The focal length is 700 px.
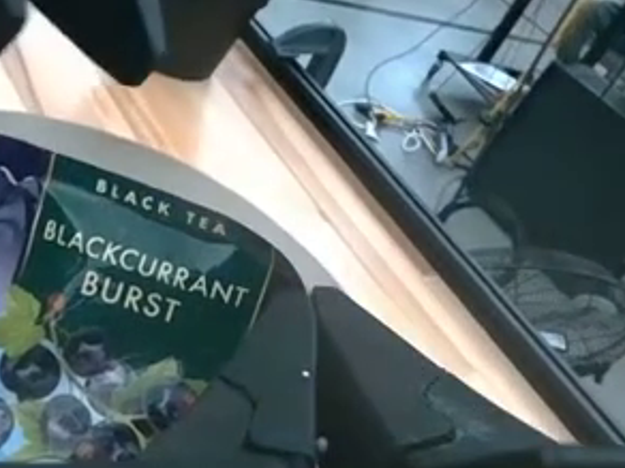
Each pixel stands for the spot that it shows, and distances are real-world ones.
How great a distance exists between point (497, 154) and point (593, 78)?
395 millimetres

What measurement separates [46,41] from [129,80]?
40.6cm

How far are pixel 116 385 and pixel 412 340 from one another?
0.349m

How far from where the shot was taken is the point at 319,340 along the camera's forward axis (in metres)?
0.088

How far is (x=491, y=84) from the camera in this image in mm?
3063

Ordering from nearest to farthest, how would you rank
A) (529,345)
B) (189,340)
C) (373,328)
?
(373,328) < (189,340) < (529,345)

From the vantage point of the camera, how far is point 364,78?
299.6cm

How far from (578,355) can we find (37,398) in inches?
58.61

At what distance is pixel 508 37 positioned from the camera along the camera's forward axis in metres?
3.503

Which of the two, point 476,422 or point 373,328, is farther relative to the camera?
point 373,328

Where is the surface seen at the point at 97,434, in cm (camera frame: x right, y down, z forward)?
(-3.6, 3.4, 11.5)

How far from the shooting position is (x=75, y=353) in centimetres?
11.6

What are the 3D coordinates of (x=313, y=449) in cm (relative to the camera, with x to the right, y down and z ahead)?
(0.0, 1.9, 6.4)

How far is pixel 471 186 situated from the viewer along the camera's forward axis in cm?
248.8

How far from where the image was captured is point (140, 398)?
0.115 metres

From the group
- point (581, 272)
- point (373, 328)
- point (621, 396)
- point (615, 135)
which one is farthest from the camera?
point (615, 135)

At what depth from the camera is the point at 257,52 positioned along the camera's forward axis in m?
0.645

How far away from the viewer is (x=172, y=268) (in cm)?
11.6

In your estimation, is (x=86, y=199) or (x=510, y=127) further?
(x=510, y=127)

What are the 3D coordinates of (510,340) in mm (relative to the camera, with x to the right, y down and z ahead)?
(131, 71, 485)

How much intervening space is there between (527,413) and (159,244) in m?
0.384

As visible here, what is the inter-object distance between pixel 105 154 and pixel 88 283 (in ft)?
1.113

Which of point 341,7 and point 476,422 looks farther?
point 341,7
